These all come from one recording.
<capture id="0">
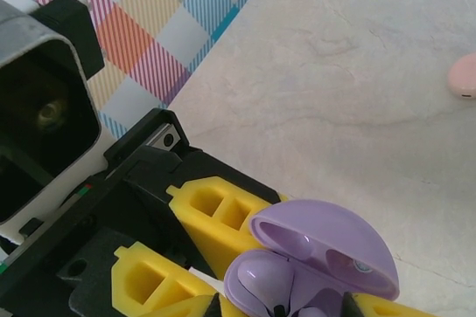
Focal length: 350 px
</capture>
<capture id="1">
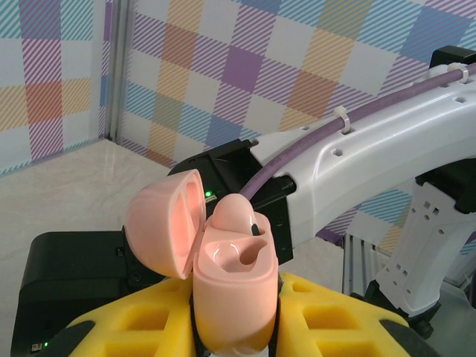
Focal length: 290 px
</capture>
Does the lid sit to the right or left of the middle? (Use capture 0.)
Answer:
right
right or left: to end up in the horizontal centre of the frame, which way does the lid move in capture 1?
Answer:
right
